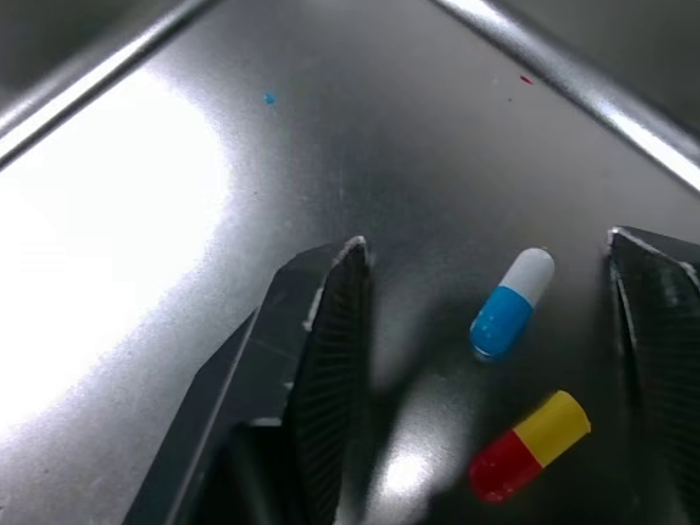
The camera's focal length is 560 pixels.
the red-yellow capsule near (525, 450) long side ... 22 mm
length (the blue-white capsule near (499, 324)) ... 23 mm
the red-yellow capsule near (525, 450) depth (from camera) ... 88 mm
